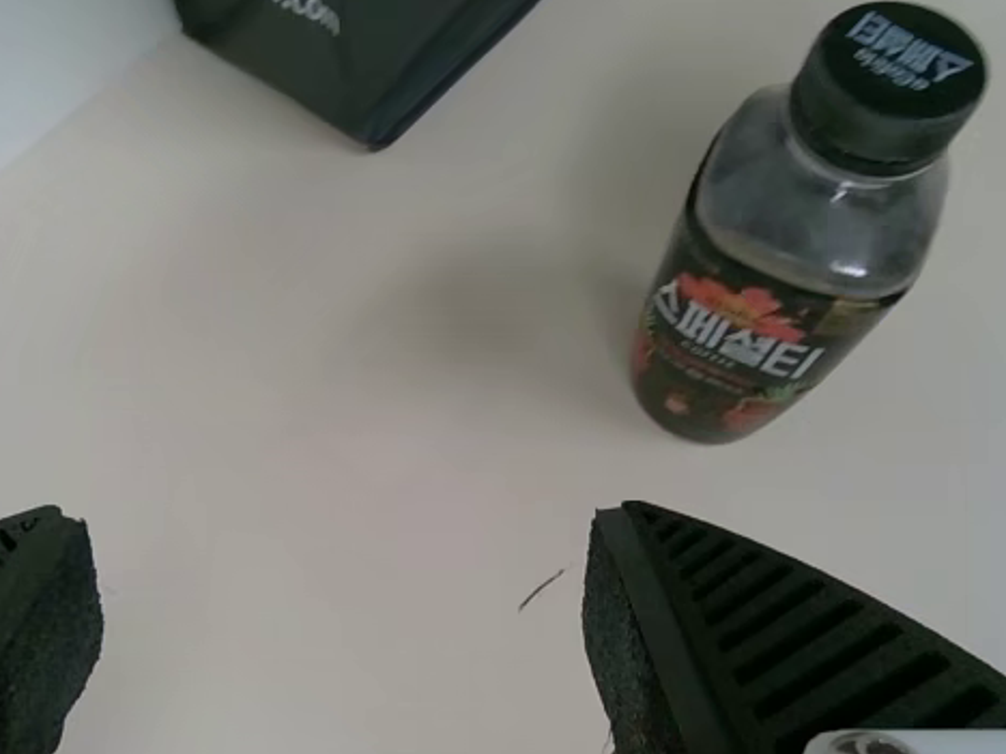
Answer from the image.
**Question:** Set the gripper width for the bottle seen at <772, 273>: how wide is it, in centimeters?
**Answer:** 6.5 cm

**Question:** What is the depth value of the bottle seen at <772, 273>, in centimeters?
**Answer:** 23.0 cm

